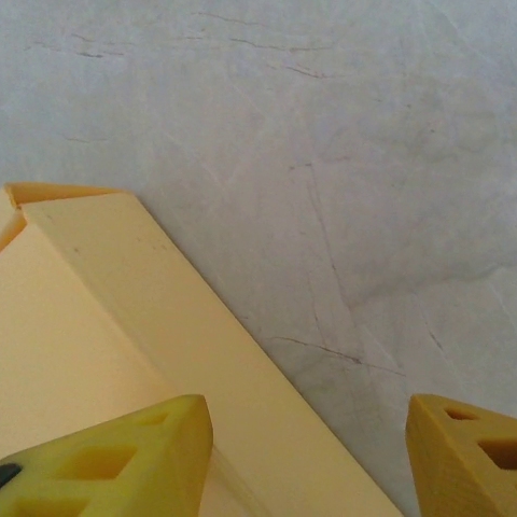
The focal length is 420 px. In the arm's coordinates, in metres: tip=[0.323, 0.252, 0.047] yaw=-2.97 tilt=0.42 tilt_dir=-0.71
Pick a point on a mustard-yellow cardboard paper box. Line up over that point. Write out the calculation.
Mustard-yellow cardboard paper box: at (89, 322)
Spot straight below the gripper: (337, 361)
Gap right in the image ≈ -0.051 m
Gap up in the image ≈ 0.020 m
Image right, in the arm's axes = (cos(yaw), sin(yaw)) = (cos(-2.97), sin(-2.97)) = (-0.985, -0.171)
Image up, in the arm's axes = (-sin(yaw), cos(yaw)) = (0.171, -0.985)
Move = gap right × image right + gap up × image up = -0.051 × (-0.985, -0.171) + 0.020 × (0.171, -0.985) = (0.054, -0.011) m
Target = tip + move = (0.323, 0.252) + (0.054, -0.011) = (0.377, 0.241) m
Length of the move = √(0.054² + (-0.011)²) = 0.055 m
Already lined up (within 0.02 m)? 0.055 ≥ 0.02, so no
